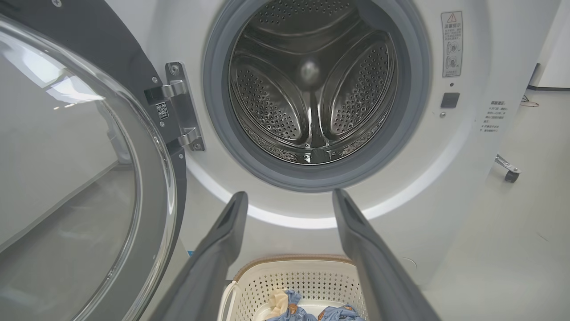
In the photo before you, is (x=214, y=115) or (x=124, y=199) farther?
(x=214, y=115)

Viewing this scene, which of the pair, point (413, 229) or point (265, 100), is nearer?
point (413, 229)

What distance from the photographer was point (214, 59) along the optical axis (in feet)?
1.032

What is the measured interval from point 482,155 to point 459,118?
0.076 metres

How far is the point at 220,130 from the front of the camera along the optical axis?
376 mm

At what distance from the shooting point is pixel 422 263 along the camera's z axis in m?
0.487

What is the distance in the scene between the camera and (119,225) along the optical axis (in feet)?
0.810

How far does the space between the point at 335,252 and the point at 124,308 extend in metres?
0.385

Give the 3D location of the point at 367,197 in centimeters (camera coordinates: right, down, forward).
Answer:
(15.9, 5.0, 42.1)

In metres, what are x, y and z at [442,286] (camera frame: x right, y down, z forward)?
(0.412, 0.300, 0.557)

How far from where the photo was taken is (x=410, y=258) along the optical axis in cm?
47.8

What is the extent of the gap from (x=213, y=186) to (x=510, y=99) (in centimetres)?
49.5

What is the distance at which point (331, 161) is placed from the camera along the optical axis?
42.4 centimetres

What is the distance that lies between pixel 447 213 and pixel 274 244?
1.136ft

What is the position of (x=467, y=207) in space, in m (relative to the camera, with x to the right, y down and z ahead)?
(0.338, 0.067, 0.395)

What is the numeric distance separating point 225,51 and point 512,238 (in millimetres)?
976

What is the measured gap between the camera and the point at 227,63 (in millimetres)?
319

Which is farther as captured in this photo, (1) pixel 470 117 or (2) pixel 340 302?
(2) pixel 340 302

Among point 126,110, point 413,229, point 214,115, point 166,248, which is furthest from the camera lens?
point 413,229

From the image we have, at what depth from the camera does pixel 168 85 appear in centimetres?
31.1

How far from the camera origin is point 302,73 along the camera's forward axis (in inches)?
24.21

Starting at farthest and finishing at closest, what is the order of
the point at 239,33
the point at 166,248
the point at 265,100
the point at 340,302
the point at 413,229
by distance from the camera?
the point at 265,100 → the point at 340,302 → the point at 413,229 → the point at 239,33 → the point at 166,248

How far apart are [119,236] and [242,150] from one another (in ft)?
0.716
